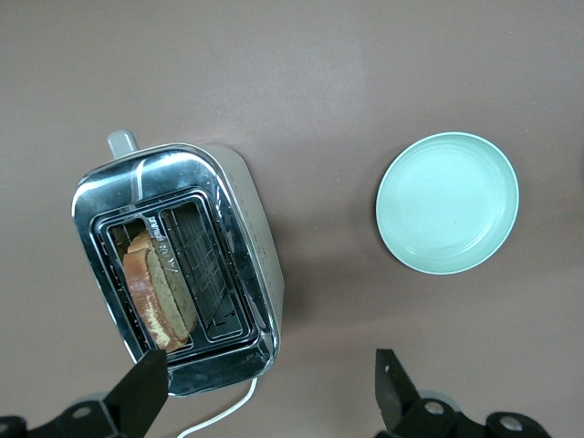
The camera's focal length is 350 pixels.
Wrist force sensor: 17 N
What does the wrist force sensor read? 17 N
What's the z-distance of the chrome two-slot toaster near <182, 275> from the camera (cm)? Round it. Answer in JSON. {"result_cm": 34}
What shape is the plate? The plate is round.
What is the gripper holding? Nothing
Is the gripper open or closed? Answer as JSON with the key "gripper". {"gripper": "open"}
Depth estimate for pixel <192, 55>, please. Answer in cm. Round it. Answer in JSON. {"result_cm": 46}
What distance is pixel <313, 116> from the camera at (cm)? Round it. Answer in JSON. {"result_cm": 48}
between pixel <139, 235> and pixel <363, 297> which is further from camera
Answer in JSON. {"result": "pixel <363, 297>"}
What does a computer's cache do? It keeps often-used data close at hand so it can be fetched faster.
